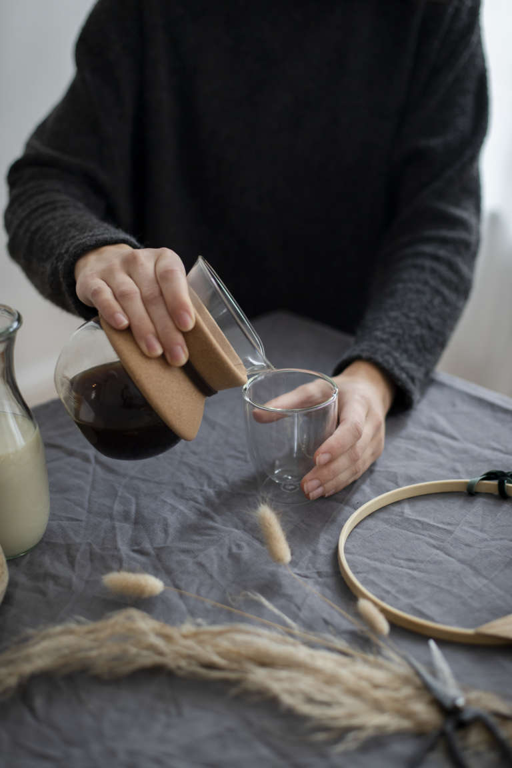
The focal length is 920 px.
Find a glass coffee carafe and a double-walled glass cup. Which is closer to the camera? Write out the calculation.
Glass coffee carafe: pixel (119, 390), depth ≈ 70.7 cm
Double-walled glass cup: pixel (287, 428), depth ≈ 78.2 cm
Comparison: 70.7 < 78.2
Closer to the camera: glass coffee carafe
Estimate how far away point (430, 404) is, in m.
0.963
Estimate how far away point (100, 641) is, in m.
0.649
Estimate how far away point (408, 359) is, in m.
0.962
